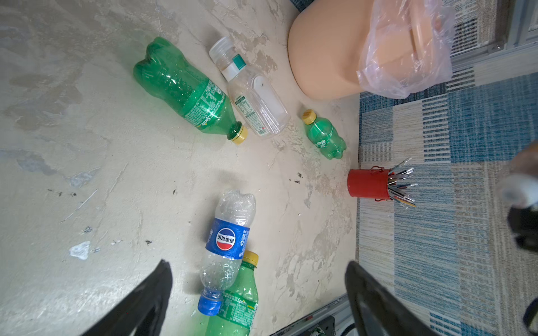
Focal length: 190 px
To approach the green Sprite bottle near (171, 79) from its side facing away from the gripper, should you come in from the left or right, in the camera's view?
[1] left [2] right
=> 1
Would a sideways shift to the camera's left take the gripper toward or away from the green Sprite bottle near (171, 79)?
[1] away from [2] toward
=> 2
